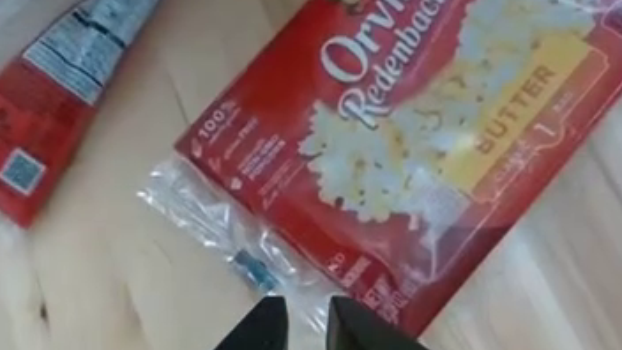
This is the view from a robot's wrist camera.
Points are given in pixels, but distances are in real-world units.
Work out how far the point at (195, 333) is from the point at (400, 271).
7.3 cm
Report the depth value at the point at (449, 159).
19.0 cm
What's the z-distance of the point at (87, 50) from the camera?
21.3 cm
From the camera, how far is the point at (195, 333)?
19.4 cm
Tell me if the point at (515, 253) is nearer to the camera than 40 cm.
yep
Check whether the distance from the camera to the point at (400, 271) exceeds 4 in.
yep
